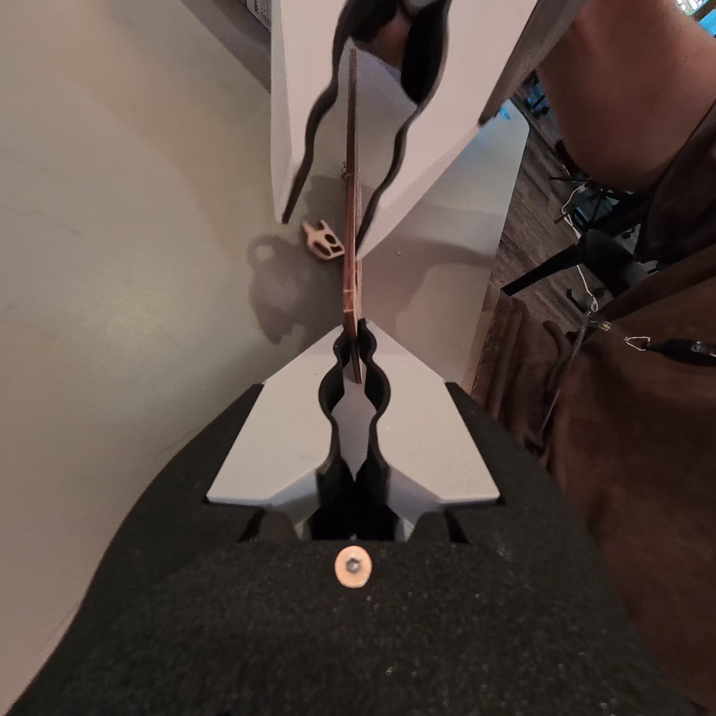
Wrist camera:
In this image, the depth of the wooden strip at (351, 248) is roughly 11.4 cm.
Between the table at (116, 271) and the surface at (425, 300), the one closer to the camera is the table at (116, 271).
The surface at (178, 382) is at a depth of 13.9 cm.
Of the two, the surface at (79, 554) and the surface at (212, 171), the one nearest the camera is the surface at (79, 554).
The surface at (474, 207) has a depth from the camera of 34.2 cm.
The distance between the camera and the surface at (203, 488) comes out to 6.6 cm.
